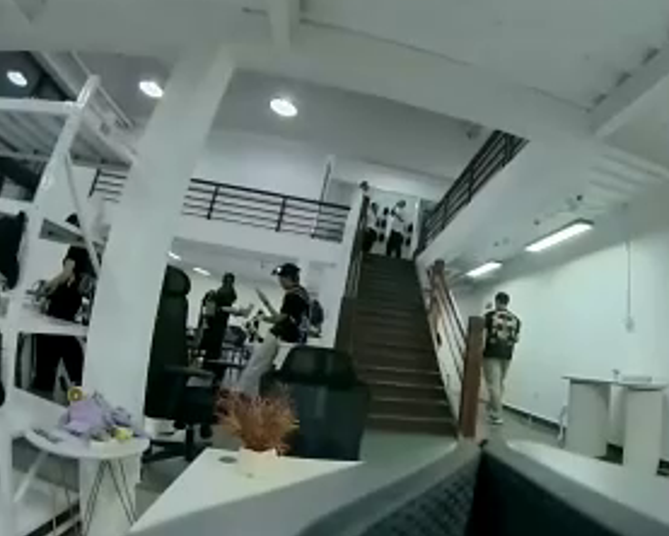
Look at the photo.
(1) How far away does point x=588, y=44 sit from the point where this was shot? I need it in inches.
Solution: Depth: 54.9 inches.
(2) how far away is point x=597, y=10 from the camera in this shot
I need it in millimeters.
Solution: It's roughly 1187 millimeters from the lens.
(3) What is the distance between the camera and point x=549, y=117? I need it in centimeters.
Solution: Roughly 182.5 centimeters from the viewpoint.
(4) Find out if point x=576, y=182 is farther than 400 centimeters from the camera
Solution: nope
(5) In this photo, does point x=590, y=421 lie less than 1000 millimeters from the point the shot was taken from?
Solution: nope
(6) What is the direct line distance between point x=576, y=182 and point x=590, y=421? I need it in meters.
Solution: Around 2.155 meters.
